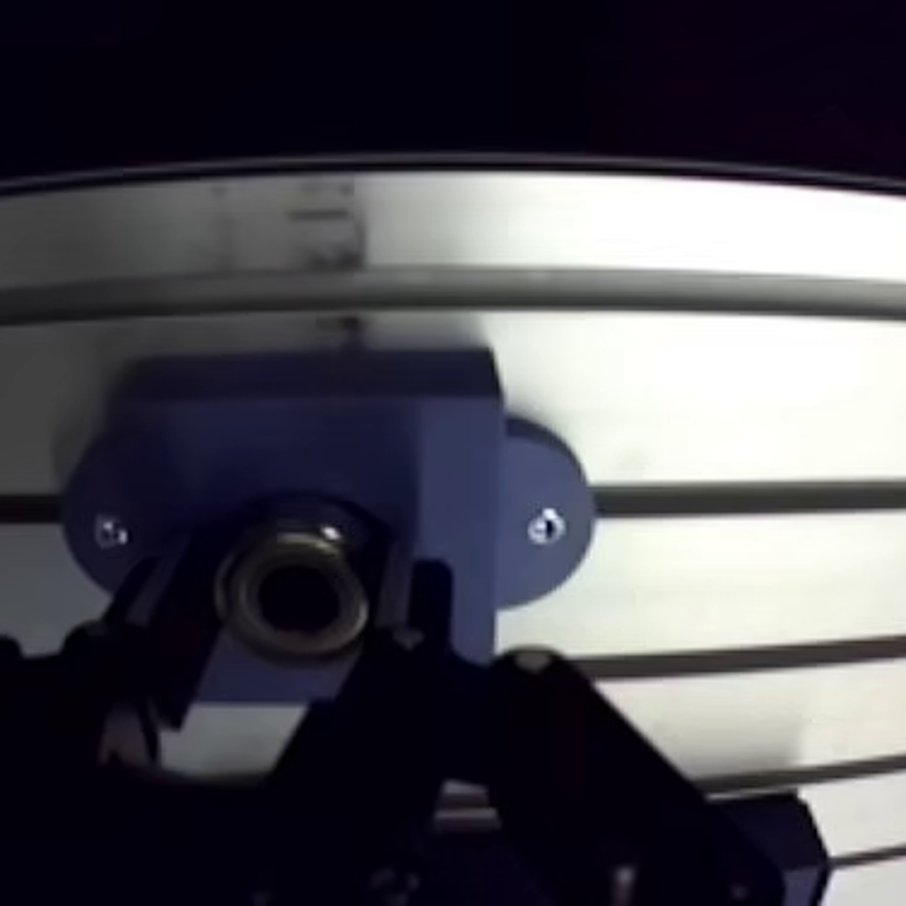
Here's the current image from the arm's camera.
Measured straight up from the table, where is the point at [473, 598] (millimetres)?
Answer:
The point at [473, 598] is 25 millimetres above the table.
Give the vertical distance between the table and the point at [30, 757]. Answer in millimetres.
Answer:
The point at [30, 757] is 108 millimetres above the table.
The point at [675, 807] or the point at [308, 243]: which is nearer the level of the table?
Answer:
The one that's lower is the point at [308, 243].
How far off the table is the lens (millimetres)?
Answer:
The lens's height over the table is 182 millimetres.
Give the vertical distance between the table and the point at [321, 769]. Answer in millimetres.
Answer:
The point at [321, 769] is 109 millimetres above the table.
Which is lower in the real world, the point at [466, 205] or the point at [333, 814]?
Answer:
The one that's lower is the point at [466, 205].
